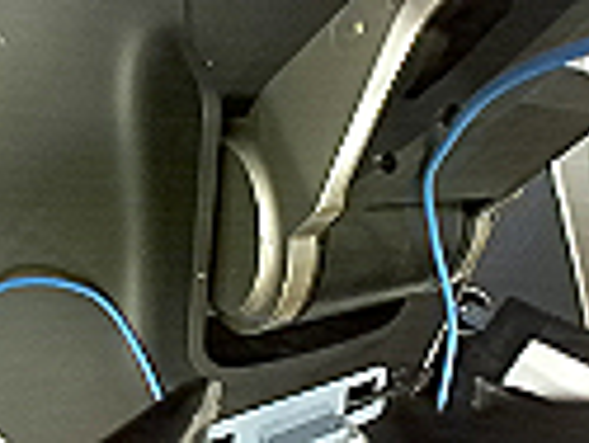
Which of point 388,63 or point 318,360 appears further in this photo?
point 318,360

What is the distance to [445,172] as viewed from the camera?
7.74 inches

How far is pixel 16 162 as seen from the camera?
0.670 feet

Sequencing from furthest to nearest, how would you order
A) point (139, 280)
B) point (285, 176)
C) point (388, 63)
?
point (139, 280) → point (285, 176) → point (388, 63)

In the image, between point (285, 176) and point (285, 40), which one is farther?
point (285, 40)

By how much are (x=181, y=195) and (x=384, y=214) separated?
11.1 centimetres

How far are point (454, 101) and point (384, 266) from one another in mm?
113

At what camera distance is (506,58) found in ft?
0.468

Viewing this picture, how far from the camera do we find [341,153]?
7.05 inches

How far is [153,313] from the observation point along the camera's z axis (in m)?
0.253

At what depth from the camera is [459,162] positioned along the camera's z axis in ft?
0.631

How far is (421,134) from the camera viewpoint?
0.163 m

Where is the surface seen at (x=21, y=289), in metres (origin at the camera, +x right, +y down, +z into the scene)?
(-0.144, 0.036, 0.211)

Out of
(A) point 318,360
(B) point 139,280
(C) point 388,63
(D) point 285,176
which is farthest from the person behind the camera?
(A) point 318,360

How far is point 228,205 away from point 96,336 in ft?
0.370

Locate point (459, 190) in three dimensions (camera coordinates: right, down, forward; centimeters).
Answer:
(8.4, -1.6, 22.4)

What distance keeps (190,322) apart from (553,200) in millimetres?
1422

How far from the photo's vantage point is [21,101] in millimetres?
202

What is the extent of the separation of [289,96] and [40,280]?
0.157m

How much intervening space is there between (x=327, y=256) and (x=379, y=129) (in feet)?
0.232

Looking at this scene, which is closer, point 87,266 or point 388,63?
point 388,63

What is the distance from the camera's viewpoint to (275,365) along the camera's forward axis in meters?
0.298

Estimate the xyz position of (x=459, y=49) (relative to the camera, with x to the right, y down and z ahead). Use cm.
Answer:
(6.4, -6.7, 17.2)
